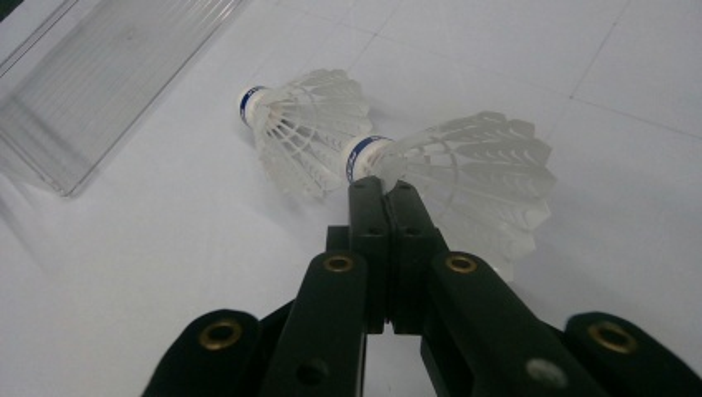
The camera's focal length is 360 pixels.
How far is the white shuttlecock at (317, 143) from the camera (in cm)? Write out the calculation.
Physical size ~ 5.8 cm
Edge pixels: (292, 82), (336, 187)
Size in pixels = sqrt((336 - 292)**2 + (187 - 82)**2) = 114 px
Depth = focal length * physical size / size in pixels = 360 * 5.8 / 114 = 18.3 cm
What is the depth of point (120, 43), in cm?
29.4
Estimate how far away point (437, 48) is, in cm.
21.2
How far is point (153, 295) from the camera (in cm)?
19.7
